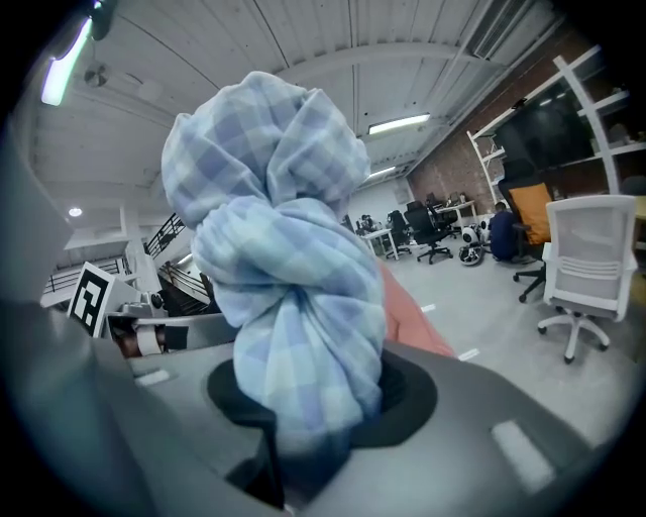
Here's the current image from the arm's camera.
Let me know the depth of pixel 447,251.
About 239.6 centimetres.

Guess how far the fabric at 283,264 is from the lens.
Depth: 6.6 centimetres.

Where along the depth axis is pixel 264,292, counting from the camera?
Maybe 7.1 centimetres.

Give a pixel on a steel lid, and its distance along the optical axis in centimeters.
I can't answer that: there isn't a steel lid in the photo.

